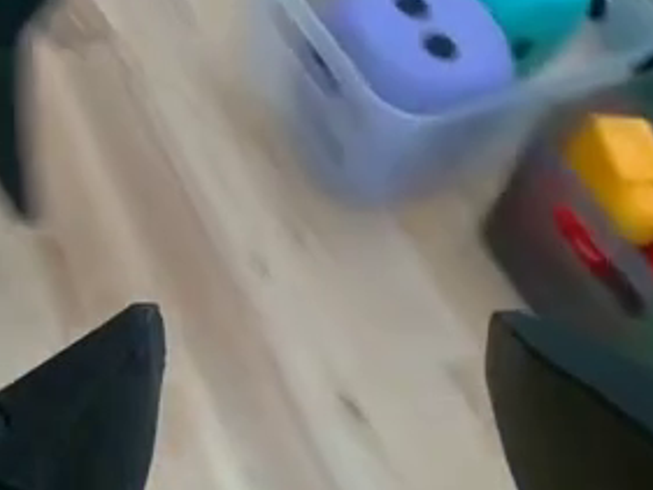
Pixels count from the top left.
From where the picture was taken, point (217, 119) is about 15.5 in away.
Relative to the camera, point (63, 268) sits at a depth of 12.8 in.
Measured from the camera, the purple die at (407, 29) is 13.5 in away.
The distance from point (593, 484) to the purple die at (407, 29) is 11.4 in.
